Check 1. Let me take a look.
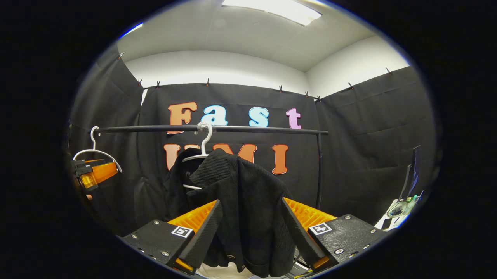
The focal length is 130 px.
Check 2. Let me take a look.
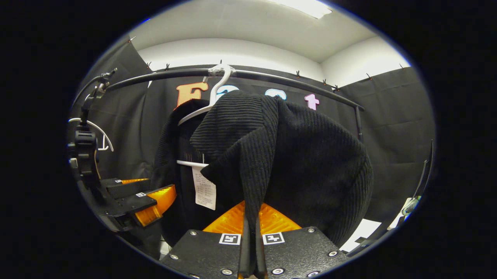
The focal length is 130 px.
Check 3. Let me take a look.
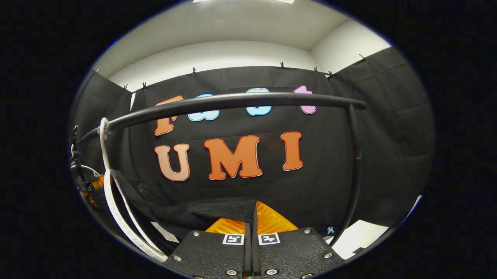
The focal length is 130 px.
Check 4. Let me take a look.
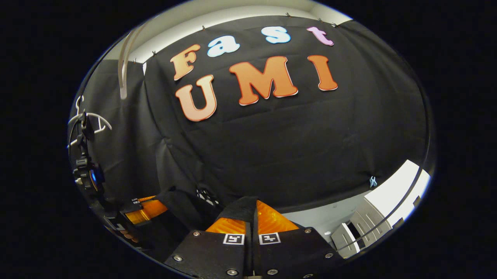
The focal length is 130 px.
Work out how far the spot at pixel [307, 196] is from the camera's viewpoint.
Somewhere near 101.4 cm.

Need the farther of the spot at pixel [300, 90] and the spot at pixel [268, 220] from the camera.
The spot at pixel [300, 90], I'd say.

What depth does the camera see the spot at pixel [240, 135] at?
I'd say 78.9 cm.

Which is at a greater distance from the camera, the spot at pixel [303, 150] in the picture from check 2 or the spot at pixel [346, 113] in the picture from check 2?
The spot at pixel [346, 113] in the picture from check 2, I'd say.

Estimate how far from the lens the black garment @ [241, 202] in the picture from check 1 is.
Maybe 23.2 cm.

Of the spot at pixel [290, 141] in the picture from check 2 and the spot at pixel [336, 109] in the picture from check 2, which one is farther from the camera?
The spot at pixel [336, 109] in the picture from check 2 is the more distant one.

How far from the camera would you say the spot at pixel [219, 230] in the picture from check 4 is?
Close to 7.5 cm.

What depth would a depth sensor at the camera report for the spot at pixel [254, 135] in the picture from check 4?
It's 77.8 cm away.

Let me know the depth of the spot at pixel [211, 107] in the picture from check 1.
110.3 cm.

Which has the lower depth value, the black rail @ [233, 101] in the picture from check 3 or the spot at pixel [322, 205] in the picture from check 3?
I'd say the black rail @ [233, 101] in the picture from check 3.

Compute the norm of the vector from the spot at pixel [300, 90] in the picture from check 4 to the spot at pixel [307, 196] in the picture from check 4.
About 106.0 cm apart.

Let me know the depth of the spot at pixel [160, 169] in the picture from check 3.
It's 80.0 cm away.

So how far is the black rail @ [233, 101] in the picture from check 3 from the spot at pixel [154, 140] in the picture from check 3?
Somewhere around 101.7 cm.

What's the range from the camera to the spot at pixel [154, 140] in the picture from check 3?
Depth: 79.7 cm.

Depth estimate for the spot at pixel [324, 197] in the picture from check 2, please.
10.6 cm, roughly.

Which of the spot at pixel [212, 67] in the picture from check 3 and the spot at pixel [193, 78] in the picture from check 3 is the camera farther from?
The spot at pixel [212, 67] in the picture from check 3 sits farther back.

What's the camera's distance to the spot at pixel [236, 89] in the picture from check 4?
Around 69.3 cm.

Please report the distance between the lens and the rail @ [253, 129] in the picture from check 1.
Roughly 35.4 cm from the viewpoint.

